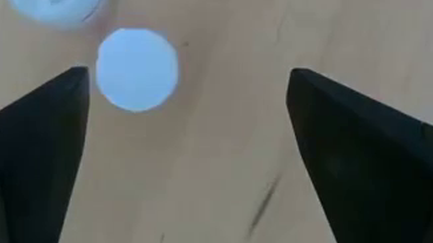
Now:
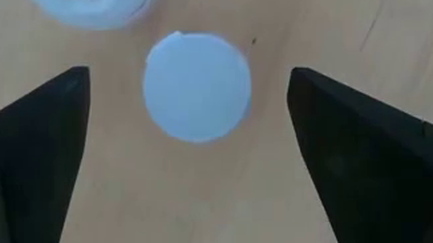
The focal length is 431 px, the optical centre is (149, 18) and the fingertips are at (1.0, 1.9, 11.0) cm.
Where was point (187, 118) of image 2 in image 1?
[130, 95]
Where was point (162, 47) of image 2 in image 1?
[110, 40]
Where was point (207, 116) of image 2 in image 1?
[145, 92]
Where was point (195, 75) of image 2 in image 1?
[135, 60]
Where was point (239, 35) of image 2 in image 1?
[174, 37]
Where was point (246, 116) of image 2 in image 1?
[176, 97]
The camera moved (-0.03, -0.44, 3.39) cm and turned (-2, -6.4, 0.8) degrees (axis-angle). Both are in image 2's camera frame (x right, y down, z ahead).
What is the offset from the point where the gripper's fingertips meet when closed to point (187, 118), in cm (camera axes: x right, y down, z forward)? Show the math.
Match in image 1: (130, 95)
Lens distortion: small
Without the rotation = (130, 95) rotated by (2, 6.4, -0.8) degrees = (179, 80)
Shift in y = 80 - 118 = -38 px
Pixels from centre = 80 - 18 = 62 px
Depth = (focal length * move down - pixels from centre * move ahead) / shift = (431 * (-0.44) - 62 * 3.39) / (-38) = (-189.64 - 210.18) / (-38) = -399.82 / (-38) = 10.5 cm
Right of the camera = (x - centre x) * depth / focal length = (187 - 149) * 10.5 / 431 = 0.9 cm
Down from the camera = (y - centre y) * depth / focal length = (118 - 18) * 10.5 / 431 = 2.4 cm
From the fingertips = (right, down, depth) - fingertips = (0.9, 2.4, 10.5) - (1.0, 1.9, 11.0) = (-0.1, 0.5, -0.5) cm
Between the fingers? yes
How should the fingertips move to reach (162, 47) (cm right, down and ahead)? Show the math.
Match in image 1: (110, 40)
Lens distortion: small
Without the rotation = (110, 40) rotated by (2, 6.4, -0.8) degrees = (158, 25)
Shift in y = 25 - 47 = -22 px
Pixels from centre = 25 - 18 = 7 px
Depth = (focal length * move down - pixels from centre * move ahead) / shift = (431 * (-0.44) - 7 * 3.39) / (-22) = (-189.64 - 23.73) / (-22) = -213.37 / (-22) = 9.7 cm
Right of the camera = (x - centre x) * depth / focal length = (162 - 149) * 9.7 / 431 = 0.3 cm
Down from the camera = (y - centre y) * depth / focal length = (47 - 18) * 9.7 / 431 = 0.7 cm
From the fingertips = (right, down, depth) - fingertips = (0.3, 0.7, 9.7) - (1.0, 1.9, 11.0) = (-0.7, -1.2, -1.3) cm
Between the fingers? maybe
